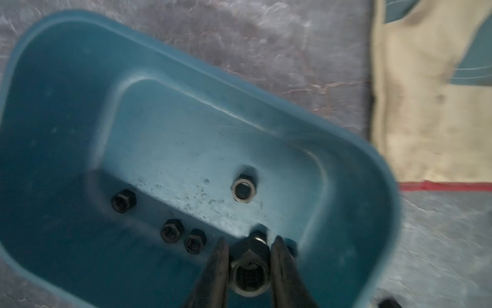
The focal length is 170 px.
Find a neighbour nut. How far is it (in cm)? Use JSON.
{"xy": [195, 242], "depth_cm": 16.3}
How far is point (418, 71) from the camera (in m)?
0.129
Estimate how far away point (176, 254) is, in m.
0.167
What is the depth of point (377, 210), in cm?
10.4
